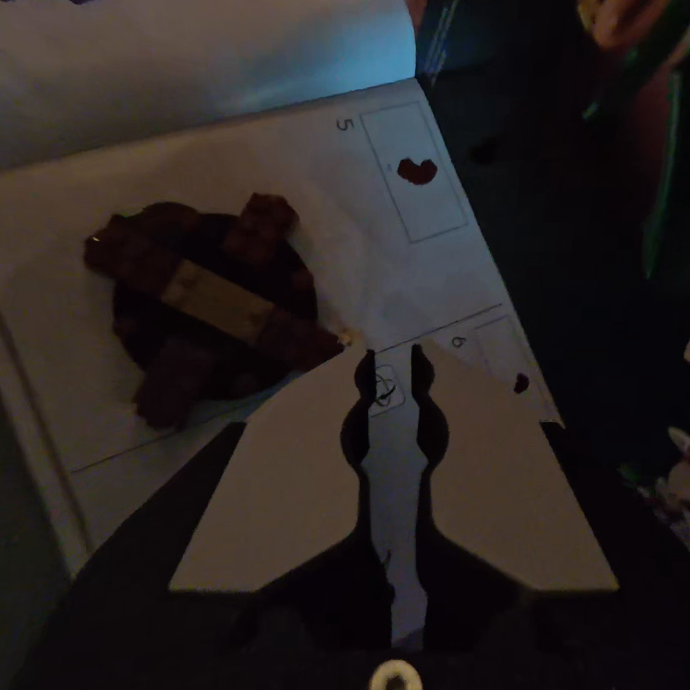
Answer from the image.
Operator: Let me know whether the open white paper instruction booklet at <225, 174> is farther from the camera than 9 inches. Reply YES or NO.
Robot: NO
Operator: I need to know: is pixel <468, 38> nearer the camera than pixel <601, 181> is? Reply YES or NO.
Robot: NO
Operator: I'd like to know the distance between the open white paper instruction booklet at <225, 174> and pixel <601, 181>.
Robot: around 5.0 inches
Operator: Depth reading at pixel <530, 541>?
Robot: around 2.5 inches
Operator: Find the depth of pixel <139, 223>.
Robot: around 6.5 inches
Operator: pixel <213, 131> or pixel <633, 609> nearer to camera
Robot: pixel <633, 609>
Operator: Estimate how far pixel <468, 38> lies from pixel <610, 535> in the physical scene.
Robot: around 6.2 inches
